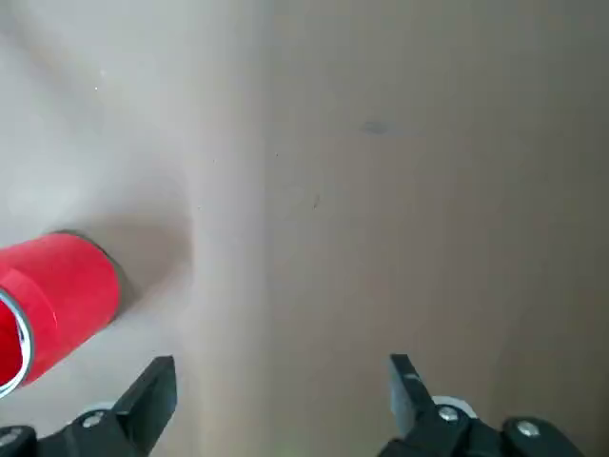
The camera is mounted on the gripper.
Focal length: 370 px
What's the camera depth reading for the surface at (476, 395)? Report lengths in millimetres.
672
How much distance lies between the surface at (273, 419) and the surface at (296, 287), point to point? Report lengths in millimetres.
260
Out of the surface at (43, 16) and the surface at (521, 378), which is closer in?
surface at (43, 16)
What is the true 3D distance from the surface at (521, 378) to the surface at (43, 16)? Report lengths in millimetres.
1000
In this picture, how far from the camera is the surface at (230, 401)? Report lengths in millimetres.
671
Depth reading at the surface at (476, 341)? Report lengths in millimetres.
654
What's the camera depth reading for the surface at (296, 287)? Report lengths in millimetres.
634
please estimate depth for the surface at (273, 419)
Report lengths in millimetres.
678
